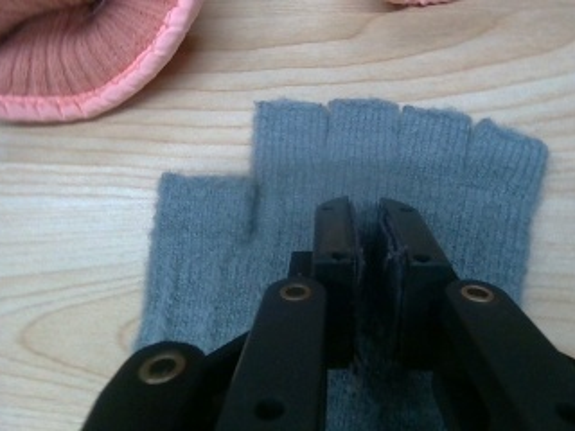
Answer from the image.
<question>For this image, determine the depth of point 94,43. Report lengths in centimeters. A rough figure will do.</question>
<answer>About 14cm.</answer>
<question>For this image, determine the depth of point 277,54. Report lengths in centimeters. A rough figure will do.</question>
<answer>About 16cm.</answer>
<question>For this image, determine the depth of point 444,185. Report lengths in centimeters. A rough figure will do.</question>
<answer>About 10cm.</answer>
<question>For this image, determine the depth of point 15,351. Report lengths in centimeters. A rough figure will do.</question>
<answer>About 12cm.</answer>
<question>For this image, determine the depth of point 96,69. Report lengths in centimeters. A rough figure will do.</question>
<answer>About 14cm.</answer>
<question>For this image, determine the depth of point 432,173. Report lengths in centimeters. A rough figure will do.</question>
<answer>About 10cm.</answer>
